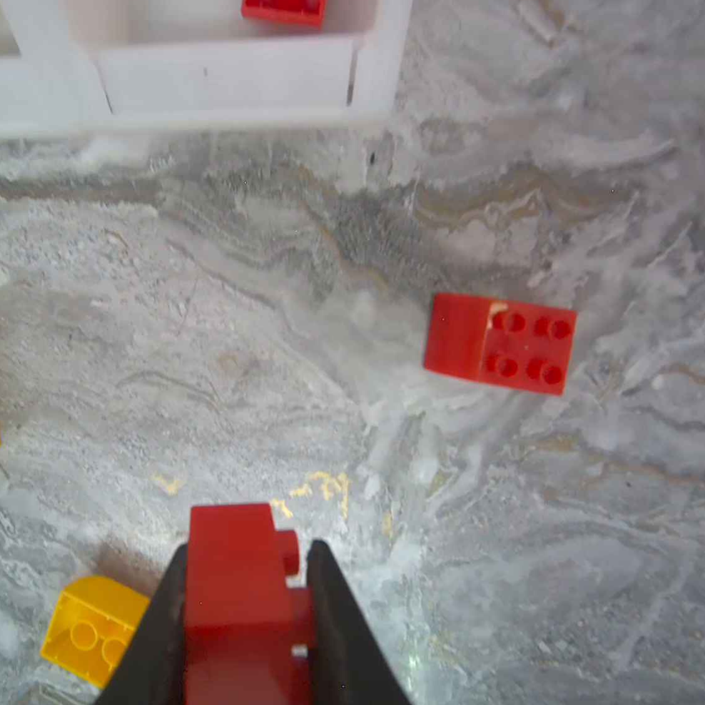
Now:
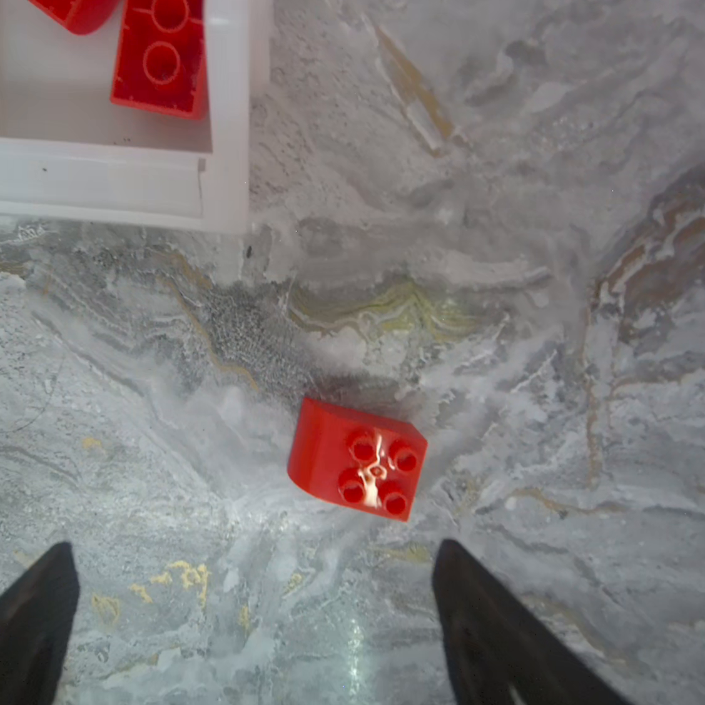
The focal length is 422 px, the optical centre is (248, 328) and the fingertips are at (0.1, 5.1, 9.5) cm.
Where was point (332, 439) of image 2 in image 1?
[478, 320]
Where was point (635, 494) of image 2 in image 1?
out of view
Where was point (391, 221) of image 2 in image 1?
[511, 113]
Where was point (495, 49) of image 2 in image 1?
out of view
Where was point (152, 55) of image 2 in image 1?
out of view
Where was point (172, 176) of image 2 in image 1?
[326, 63]
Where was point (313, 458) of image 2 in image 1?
[458, 343]
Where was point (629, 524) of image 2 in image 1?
out of view
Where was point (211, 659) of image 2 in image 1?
[355, 571]
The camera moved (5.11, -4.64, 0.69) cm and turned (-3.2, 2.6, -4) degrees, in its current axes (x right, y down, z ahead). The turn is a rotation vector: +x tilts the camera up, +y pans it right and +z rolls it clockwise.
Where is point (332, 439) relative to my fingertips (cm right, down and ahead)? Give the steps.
Same point in image 1: (478, 320)
Lens distortion: small
Corrected for the turn = (478, 320) rotated by (3.2, -2.6, 4) degrees = (455, 312)
Disparity in y = 312 - 439 = -127 px
Pixels from centre = 312 - 328 = -16 px
Depth = (focal length · move down - pixels from centre · move ahead) / disparity = (422 · (-4.64) - (-16) · 0.69) / (-127) = (-1958.08 - (-11.04)) / (-127) = -1947.04 / (-127) = 15.3 cm
Right of the camera ≈ 3.1 cm
Down from the camera ≈ 3.8 cm
Offset = (right, down, depth) - fingertips = (3.1, 3.8, 15.3) - (0.1, 5.1, 9.5) = (3.0, -1.3, 5.8) cm
Would the fingertips close on that exact spot? no
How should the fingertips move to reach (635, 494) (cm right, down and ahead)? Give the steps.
Same point in image 1: out of view, so can't triangulate
Depth by eye ≈ 17.4 cm
Right of the camera ≈ 16.0 cm
Down from the camera ≈ 6.4 cm
Offset = (right, down, depth) - fingertips = (16.0, 6.4, 17.4) - (0.1, 5.1, 9.5) = (15.9, 1.3, 7.9) cm
Would the fingertips close on that exact spot? no
